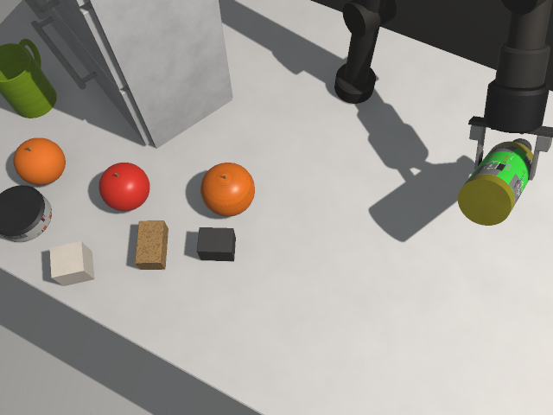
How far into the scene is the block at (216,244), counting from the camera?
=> Approx. 0.749 m.
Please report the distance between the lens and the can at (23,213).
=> Approx. 0.782 m.
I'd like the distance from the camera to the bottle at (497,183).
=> Approx. 0.605 m.
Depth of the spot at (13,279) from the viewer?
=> Approx. 1.525 m.
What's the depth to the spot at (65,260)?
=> Approx. 0.741 m.
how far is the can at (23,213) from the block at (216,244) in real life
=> Approx. 0.301 m.
